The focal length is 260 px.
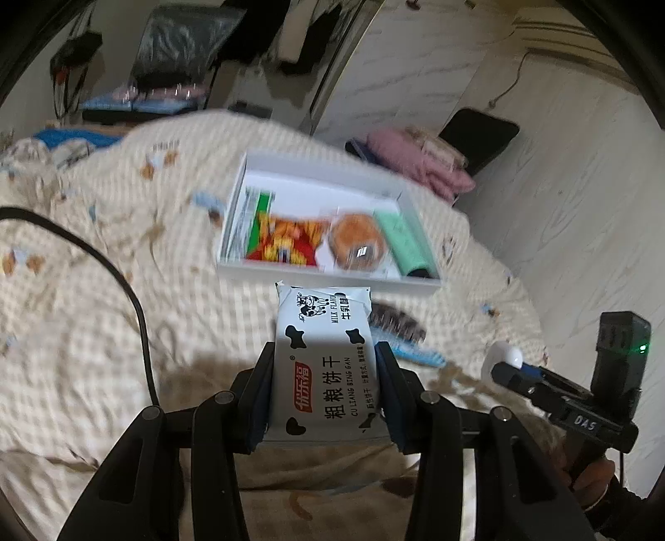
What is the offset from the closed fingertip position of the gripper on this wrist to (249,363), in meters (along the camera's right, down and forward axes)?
(-0.066, 0.034, 0.079)

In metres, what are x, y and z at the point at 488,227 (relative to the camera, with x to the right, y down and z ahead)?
(0.639, -0.224, 0.837)

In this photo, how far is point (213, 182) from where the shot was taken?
303mm

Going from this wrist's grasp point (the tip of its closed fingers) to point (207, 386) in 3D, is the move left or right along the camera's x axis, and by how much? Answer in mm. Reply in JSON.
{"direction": "left", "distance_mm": 90}

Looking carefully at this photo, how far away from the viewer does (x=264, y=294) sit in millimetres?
253

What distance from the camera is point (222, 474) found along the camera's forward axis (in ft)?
0.149

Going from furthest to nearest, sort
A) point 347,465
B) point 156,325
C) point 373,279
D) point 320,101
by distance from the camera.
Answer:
point 320,101 → point 373,279 → point 156,325 → point 347,465

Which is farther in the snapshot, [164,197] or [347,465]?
[164,197]

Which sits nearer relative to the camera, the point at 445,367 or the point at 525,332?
the point at 445,367

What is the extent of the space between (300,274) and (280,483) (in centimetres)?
18.7

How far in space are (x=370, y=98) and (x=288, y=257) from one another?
1322 mm

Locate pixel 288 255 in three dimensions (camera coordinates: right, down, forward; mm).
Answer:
(-36, -28, 245)

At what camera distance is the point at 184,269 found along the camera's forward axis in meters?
0.228

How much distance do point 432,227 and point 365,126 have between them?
1.090m

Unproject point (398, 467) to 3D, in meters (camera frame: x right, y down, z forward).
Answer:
(0.043, 0.109, 0.120)

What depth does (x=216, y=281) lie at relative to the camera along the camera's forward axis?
0.238 meters

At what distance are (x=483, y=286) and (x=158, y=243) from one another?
64.0cm

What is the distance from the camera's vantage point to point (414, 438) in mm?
63

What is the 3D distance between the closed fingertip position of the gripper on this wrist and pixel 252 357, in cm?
11.0

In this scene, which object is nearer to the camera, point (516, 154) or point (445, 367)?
point (445, 367)

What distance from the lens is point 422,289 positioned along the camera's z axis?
0.302 meters

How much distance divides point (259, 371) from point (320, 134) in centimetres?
144.3

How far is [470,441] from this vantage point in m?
0.062

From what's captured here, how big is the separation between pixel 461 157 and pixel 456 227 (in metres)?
0.535

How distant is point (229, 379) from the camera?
190 mm

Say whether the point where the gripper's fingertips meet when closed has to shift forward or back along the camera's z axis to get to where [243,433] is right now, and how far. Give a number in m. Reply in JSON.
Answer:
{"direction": "back", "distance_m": 0.066}

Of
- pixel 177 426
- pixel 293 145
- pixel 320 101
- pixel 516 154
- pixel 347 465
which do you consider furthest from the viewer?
pixel 320 101
